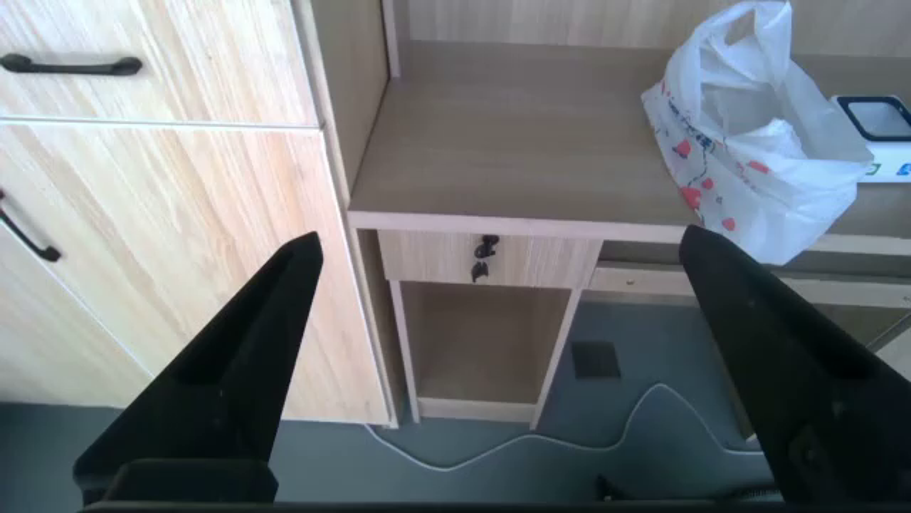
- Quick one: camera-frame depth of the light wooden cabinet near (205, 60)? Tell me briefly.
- Somewhere near 42.0 cm.
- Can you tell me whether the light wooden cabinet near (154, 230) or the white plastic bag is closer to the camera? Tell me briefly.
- Going with the white plastic bag.
